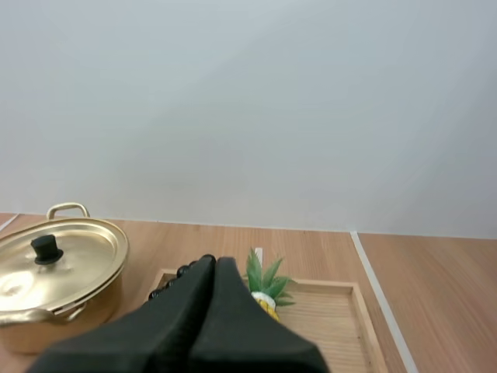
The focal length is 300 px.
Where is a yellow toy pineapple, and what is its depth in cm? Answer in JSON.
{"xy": [266, 287], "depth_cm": 33.2}
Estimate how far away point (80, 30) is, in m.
0.408
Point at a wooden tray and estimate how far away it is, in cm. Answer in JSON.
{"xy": [330, 316], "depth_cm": 35.6}
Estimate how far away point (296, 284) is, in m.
0.385
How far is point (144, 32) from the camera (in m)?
0.405
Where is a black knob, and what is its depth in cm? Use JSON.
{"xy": [45, 248], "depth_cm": 32.1}
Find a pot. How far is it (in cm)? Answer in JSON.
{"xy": [60, 264], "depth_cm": 32.6}
